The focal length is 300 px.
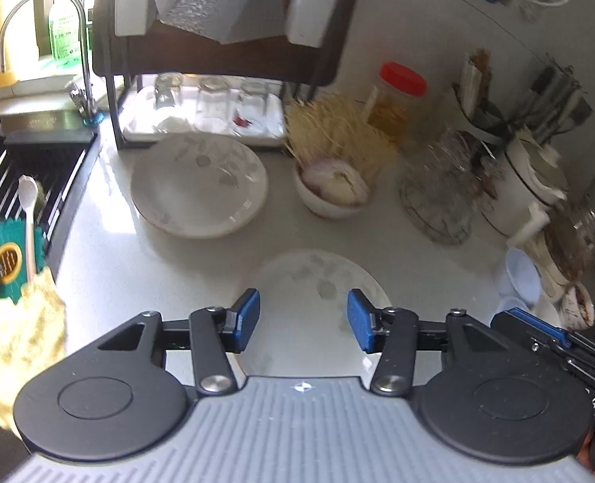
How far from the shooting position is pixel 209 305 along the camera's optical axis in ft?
1.06

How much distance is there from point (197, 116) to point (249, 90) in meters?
0.10

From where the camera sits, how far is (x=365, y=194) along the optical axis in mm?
363

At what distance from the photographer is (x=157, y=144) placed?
1.237 ft

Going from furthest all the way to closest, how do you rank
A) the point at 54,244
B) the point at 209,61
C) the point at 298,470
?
1. the point at 209,61
2. the point at 54,244
3. the point at 298,470

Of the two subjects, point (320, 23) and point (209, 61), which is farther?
point (209, 61)

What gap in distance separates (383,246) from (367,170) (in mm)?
121

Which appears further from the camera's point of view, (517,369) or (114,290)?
(114,290)

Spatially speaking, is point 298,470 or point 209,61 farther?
point 209,61

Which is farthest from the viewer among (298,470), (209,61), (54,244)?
(209,61)

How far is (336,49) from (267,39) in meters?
0.13

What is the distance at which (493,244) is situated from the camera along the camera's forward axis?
530mm

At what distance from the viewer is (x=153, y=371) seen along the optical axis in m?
0.06

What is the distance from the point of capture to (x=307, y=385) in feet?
0.20

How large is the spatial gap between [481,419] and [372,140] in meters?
0.41

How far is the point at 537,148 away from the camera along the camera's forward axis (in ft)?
1.51

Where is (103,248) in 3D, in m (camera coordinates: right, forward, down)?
(-0.242, 0.314, 0.011)

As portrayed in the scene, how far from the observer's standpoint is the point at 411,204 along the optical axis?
1.616 feet

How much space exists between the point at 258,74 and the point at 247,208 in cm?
20.6

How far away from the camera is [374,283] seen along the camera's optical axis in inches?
13.70

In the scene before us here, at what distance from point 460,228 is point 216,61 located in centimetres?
51.6

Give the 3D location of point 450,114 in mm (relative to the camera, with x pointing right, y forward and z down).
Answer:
(315, 514, -261)

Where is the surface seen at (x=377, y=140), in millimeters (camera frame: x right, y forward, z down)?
(118, 411, -149)
